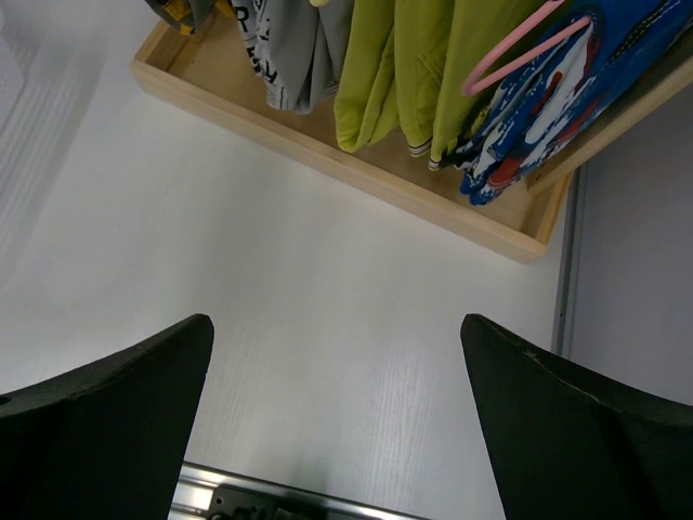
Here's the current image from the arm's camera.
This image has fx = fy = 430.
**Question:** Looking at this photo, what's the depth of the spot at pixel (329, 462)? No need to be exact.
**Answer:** 0.48 metres or so.

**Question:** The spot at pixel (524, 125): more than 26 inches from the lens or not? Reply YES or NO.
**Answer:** NO

